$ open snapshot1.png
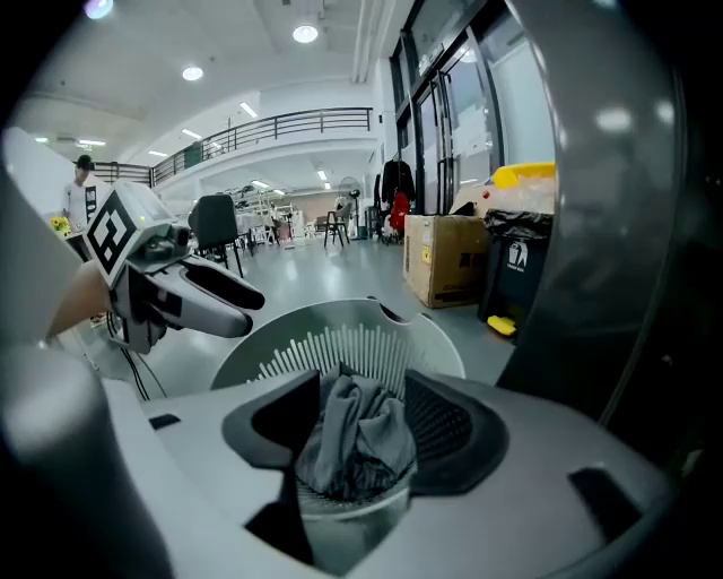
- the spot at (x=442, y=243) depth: 0.75 m
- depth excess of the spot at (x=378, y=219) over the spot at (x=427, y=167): 1.06 m
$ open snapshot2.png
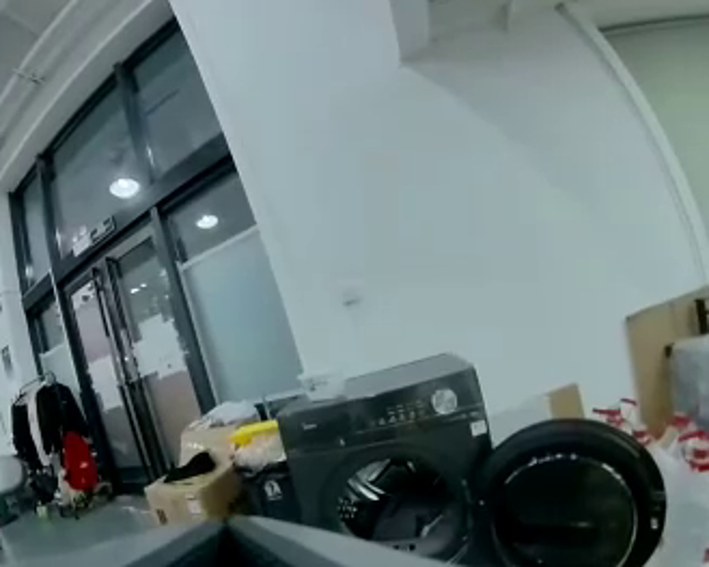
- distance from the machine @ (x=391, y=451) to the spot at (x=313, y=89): 1.98 m
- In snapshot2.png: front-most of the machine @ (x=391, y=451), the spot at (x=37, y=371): the machine @ (x=391, y=451)
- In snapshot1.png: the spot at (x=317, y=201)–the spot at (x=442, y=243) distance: 5.48 m
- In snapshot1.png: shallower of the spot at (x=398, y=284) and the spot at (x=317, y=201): the spot at (x=398, y=284)
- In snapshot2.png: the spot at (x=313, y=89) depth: 1.94 m
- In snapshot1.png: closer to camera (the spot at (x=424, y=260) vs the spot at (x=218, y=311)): the spot at (x=218, y=311)
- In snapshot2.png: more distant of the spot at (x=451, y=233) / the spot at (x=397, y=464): the spot at (x=451, y=233)
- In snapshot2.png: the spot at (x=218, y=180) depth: 2.43 m
